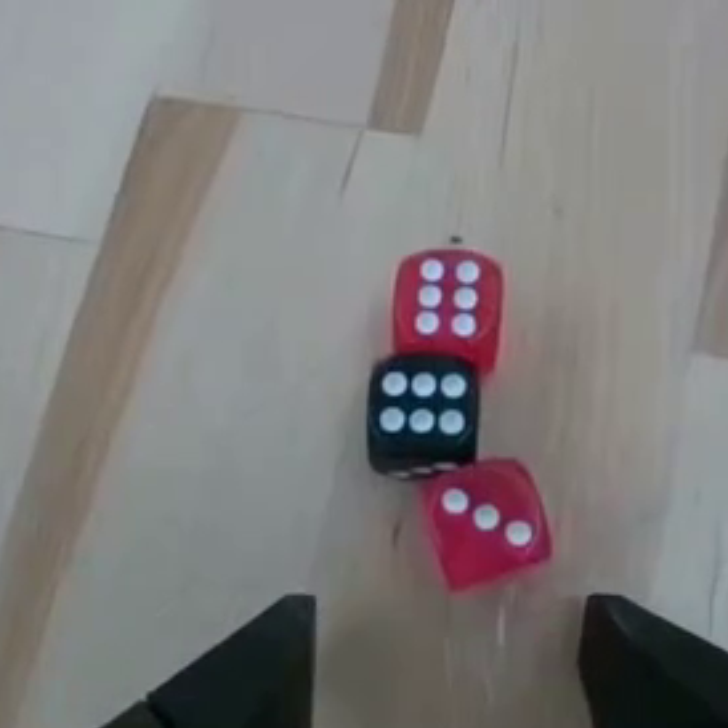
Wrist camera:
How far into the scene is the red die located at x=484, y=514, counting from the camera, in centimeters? It's roughly 10.4cm from the lens.
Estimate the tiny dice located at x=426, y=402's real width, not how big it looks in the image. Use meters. Around 0.013m across.
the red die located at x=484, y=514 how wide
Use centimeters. Just about 1.4cm.
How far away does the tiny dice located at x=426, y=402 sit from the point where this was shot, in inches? It's roughly 4.2in from the lens.
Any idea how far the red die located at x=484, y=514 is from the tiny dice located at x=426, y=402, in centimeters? Around 1.5cm.
